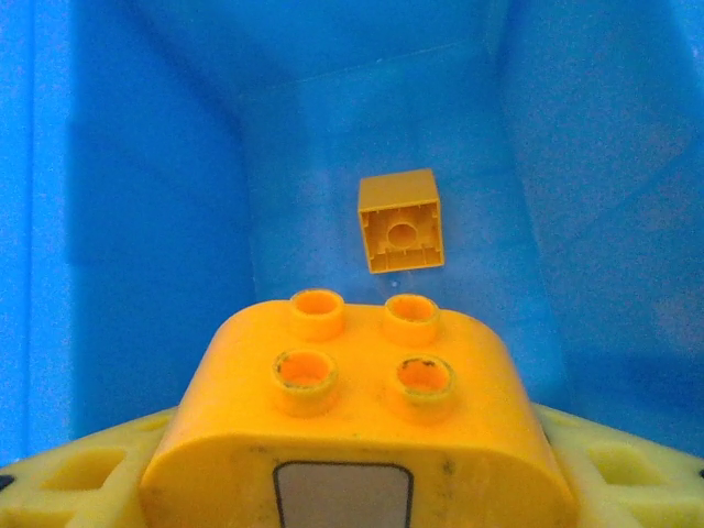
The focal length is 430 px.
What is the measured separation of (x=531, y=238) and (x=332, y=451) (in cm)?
15.4

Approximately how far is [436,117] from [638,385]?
0.136m

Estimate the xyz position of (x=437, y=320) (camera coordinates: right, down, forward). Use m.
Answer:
(0.015, 0.009, 0.073)

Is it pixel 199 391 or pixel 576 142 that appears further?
pixel 576 142

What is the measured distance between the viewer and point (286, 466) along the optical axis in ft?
0.183

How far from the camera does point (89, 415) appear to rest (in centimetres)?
9.2

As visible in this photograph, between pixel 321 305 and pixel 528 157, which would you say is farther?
pixel 528 157

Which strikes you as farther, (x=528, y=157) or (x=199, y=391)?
(x=528, y=157)

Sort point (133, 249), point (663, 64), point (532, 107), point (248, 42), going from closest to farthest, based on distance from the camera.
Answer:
point (663, 64) → point (133, 249) → point (532, 107) → point (248, 42)

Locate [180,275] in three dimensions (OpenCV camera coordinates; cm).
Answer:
(-5.3, 0.3, 13.7)

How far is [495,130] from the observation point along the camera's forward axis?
193mm

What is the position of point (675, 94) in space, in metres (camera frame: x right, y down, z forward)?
(0.066, -0.035, 0.086)

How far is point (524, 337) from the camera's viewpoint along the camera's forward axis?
0.177 meters

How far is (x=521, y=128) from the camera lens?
17.4 cm

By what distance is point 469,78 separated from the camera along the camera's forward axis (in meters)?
0.198

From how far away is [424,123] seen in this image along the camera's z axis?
201 millimetres

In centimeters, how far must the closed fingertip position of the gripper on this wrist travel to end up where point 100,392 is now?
5.7

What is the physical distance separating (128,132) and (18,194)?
3.5 cm

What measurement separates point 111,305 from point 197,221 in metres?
0.055

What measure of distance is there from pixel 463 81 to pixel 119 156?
152mm

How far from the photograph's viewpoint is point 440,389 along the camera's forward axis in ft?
0.188

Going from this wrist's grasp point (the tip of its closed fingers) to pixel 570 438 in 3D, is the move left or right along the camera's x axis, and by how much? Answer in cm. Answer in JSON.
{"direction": "right", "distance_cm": 3.6}

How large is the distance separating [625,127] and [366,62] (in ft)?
0.436

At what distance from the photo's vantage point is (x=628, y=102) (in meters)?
0.102

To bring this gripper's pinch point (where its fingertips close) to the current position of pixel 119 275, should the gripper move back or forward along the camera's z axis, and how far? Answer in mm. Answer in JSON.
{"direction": "forward", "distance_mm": 17}

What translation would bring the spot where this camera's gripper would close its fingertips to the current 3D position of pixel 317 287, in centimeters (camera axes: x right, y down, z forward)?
(-1.5, -2.5, 10.2)

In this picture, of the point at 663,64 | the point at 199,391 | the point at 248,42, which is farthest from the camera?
the point at 248,42
